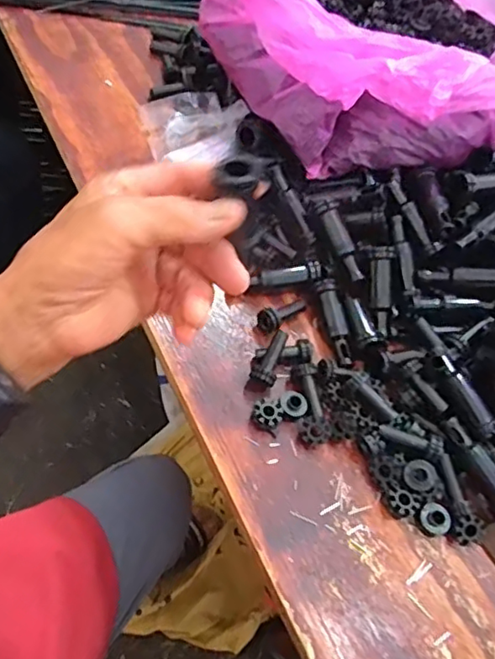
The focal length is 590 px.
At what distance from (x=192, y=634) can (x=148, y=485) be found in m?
0.481

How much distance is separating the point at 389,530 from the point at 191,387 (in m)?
0.155

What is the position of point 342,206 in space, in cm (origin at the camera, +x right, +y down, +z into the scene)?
(7.1, -9.4, 47.0)

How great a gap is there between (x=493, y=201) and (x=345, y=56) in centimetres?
16.8

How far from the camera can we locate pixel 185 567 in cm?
98.1

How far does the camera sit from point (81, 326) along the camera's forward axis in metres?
0.284

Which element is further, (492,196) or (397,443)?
(492,196)

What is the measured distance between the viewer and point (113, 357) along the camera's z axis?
1.165m

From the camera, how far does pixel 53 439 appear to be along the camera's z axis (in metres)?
1.093

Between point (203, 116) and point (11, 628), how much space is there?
43.1cm

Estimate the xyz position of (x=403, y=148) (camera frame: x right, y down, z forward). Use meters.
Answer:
(0.117, -0.138, 0.470)

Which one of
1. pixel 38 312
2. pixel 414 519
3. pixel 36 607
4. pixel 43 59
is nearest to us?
pixel 38 312

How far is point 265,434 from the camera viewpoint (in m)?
0.396

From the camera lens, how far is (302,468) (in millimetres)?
388

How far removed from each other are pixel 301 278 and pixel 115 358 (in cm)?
78.6

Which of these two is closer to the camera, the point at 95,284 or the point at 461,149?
the point at 95,284

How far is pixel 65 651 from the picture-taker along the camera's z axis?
444mm

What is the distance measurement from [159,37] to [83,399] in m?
0.717

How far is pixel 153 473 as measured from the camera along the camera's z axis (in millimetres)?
599

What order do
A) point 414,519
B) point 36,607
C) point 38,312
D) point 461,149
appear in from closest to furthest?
point 38,312 → point 414,519 → point 36,607 → point 461,149

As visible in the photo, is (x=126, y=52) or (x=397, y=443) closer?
(x=397, y=443)

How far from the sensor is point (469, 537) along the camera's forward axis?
0.381 m

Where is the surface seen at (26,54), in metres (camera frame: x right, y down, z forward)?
(-0.210, -0.260, 0.542)
